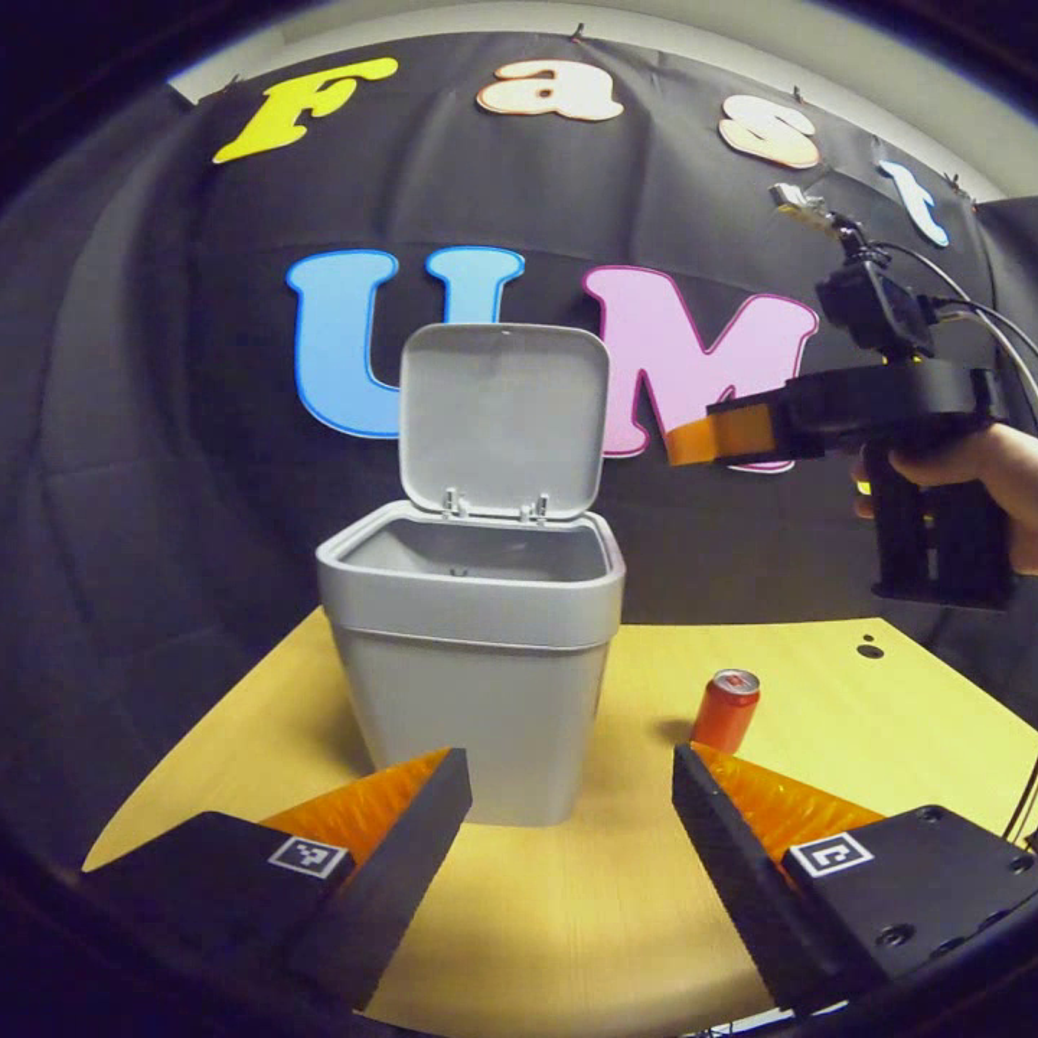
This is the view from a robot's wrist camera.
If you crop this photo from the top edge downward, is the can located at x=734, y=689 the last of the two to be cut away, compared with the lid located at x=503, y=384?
yes
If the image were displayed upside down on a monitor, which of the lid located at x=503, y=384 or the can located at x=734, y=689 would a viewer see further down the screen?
the lid
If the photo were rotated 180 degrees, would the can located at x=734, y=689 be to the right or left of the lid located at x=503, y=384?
left
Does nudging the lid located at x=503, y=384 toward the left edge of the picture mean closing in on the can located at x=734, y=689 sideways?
no
